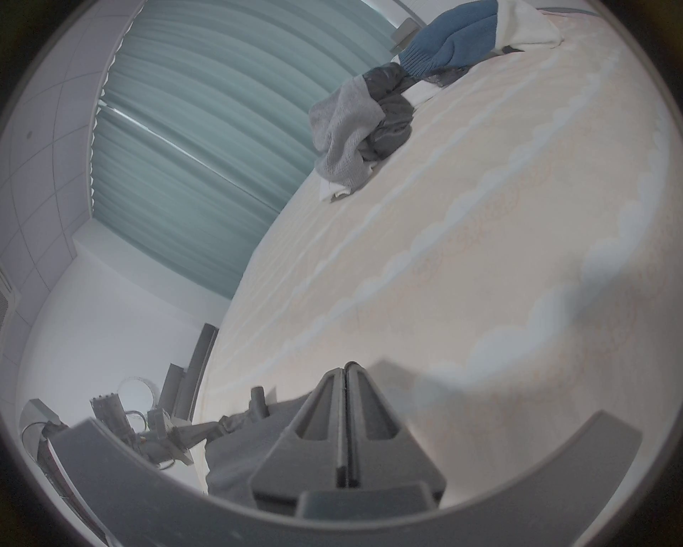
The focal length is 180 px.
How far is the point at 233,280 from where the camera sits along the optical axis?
2113 mm

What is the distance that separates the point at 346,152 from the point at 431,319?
21.5 centimetres

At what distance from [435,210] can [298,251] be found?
251mm

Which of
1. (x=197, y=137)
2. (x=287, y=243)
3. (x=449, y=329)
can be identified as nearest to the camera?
(x=449, y=329)

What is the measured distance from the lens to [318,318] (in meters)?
0.168

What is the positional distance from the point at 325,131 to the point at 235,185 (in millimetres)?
1498

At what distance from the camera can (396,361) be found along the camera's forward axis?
8.9 cm

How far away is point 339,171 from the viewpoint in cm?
21.8

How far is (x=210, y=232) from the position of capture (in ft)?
5.304

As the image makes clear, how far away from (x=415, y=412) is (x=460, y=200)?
12.1 cm

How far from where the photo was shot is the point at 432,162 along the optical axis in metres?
0.140

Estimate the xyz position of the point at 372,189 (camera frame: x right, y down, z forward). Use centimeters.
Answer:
(3.8, -10.1, 20.9)

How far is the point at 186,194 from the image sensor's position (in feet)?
4.281

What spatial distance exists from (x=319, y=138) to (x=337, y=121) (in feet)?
0.247

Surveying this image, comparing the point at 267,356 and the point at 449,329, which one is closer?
the point at 449,329

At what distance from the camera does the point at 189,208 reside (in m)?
1.402

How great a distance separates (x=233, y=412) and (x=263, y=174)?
5.101ft

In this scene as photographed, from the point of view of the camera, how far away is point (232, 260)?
189.1cm

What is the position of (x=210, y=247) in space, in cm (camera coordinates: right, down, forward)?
(-141.9, -28.9, 173.6)

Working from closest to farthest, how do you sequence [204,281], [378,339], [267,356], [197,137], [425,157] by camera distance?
[378,339], [425,157], [267,356], [197,137], [204,281]

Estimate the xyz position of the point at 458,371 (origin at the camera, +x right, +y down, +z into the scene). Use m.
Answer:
(0.049, 0.041, 0.063)

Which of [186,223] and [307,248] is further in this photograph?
[186,223]

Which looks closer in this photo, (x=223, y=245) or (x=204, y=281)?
(x=223, y=245)
